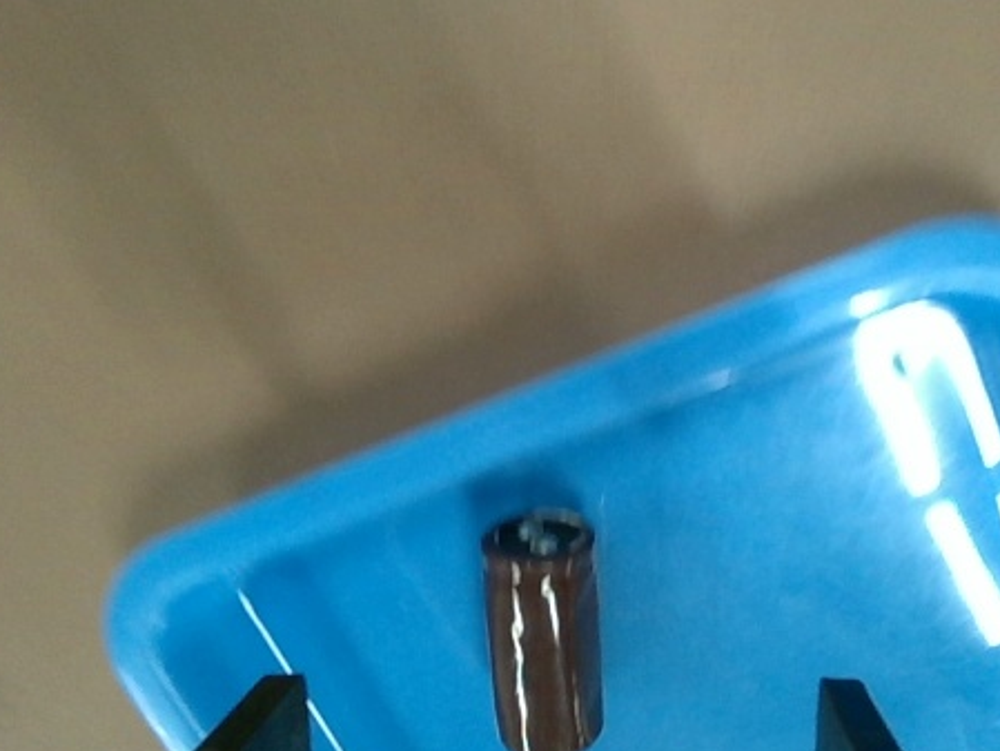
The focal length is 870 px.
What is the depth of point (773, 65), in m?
0.198
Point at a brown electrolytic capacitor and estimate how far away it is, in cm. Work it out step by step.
Location: (544, 602)
Opposite edges: (488, 639), (597, 631)
Span in the image = sqrt((597 - 488)**2 + (639 - 631)**2) = 109 px
True span ~ 2.6 cm
Distance from the camera = focal length * true span / span in the image = 870 * 2.6 / 109 = 20.8 cm
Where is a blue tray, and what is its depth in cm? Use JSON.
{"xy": [880, 473], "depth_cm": 22.4}
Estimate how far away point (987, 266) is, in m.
0.180
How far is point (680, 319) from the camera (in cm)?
21.8
